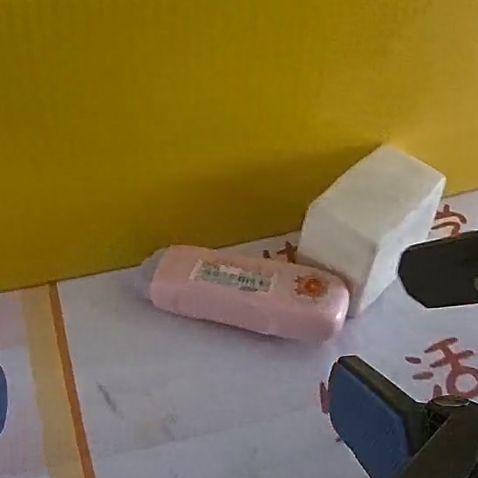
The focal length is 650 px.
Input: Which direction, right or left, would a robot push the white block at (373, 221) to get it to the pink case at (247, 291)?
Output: left
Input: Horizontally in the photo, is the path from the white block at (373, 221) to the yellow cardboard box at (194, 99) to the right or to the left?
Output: left
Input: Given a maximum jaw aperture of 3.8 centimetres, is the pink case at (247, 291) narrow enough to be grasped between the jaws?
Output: Yes
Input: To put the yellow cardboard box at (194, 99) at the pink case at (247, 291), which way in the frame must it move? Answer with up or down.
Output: down
